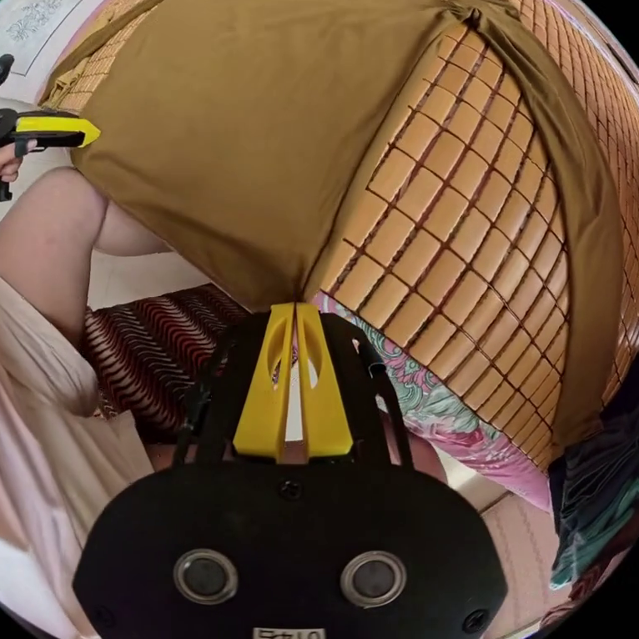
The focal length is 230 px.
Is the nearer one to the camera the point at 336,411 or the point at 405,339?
the point at 336,411

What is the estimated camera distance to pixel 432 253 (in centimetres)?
16.1

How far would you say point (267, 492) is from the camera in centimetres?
4.4

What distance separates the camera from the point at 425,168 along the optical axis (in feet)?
0.475

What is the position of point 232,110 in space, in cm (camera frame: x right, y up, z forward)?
(-6.9, 17.5, 13.8)

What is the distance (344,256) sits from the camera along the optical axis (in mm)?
172

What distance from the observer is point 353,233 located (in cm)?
16.7

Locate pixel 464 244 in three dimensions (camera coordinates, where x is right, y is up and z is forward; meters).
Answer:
(0.112, 0.055, 0.155)

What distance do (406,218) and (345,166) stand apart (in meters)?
0.060

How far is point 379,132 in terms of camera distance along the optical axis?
5.56 inches

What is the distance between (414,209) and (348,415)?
152 millimetres

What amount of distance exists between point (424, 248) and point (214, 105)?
21.5 cm

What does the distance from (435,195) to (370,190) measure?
1.97 inches

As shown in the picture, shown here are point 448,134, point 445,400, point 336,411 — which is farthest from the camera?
point 445,400

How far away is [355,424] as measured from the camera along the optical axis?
6.7cm

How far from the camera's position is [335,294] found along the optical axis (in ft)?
0.590

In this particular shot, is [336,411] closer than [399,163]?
Yes

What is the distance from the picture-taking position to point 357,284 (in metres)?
0.175

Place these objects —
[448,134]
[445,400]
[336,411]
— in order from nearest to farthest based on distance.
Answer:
[336,411], [448,134], [445,400]

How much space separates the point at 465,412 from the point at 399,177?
0.697 feet

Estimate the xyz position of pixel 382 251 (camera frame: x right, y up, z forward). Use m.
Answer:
(0.047, 0.050, 0.166)

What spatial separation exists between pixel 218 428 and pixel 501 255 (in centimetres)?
21.4

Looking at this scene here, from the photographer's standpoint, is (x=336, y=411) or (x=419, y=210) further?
(x=419, y=210)
